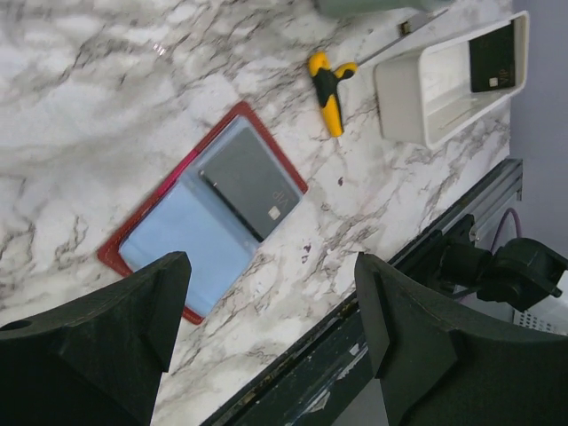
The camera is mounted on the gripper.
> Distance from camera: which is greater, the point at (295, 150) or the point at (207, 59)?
The point at (295, 150).
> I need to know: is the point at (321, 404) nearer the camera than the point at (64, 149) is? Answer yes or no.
No.
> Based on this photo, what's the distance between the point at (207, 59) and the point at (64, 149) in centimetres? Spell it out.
Twelve centimetres.
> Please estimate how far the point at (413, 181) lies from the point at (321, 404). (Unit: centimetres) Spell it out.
Thirty centimetres.
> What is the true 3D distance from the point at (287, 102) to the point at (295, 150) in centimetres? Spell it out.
Four centimetres.
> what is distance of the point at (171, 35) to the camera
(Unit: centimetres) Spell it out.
Twenty-three centimetres.
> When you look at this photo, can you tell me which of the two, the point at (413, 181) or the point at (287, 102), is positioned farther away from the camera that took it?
The point at (413, 181).
